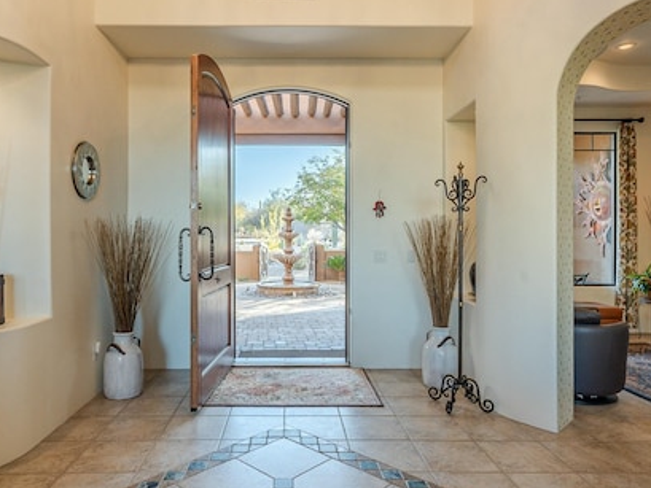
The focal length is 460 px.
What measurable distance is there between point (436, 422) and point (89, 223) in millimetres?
2954

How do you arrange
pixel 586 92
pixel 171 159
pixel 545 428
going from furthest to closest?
pixel 586 92
pixel 171 159
pixel 545 428

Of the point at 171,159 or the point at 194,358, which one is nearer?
the point at 194,358

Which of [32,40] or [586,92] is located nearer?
[32,40]

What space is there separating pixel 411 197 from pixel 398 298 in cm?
98

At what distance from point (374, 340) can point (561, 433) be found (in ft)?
5.73

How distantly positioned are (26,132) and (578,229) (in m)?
6.16

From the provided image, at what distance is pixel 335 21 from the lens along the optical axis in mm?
3697

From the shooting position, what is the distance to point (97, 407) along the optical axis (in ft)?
10.9

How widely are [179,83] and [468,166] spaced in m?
2.91

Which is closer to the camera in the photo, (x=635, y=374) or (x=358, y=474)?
(x=358, y=474)

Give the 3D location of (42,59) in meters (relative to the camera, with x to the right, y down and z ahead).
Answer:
(-1.82, -1.18, 2.78)

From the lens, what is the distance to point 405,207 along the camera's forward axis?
14.8 ft

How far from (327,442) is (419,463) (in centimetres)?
56

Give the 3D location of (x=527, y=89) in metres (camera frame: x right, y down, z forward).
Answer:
(1.37, -1.06, 3.20)

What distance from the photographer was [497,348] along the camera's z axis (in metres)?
3.49

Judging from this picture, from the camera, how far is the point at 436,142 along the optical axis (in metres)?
4.51

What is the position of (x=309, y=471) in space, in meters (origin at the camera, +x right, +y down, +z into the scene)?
(-0.10, 1.23, 2.53)

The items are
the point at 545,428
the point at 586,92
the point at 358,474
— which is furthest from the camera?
the point at 586,92

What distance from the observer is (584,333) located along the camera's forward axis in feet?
11.6

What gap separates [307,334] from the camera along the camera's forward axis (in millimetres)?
5878

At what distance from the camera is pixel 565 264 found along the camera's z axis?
10.4 ft

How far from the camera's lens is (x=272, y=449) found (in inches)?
109
